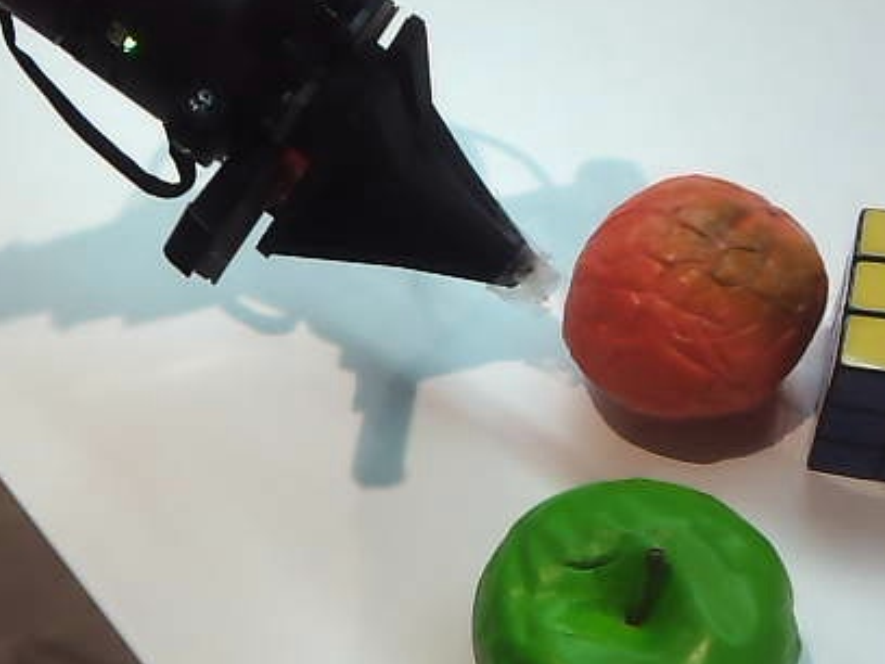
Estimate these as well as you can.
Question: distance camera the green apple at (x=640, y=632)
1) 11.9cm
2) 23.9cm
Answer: 2) 23.9cm

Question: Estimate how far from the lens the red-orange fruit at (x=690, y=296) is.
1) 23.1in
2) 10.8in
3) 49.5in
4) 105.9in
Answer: 2) 10.8in

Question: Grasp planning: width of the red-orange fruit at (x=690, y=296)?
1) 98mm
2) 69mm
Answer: 2) 69mm

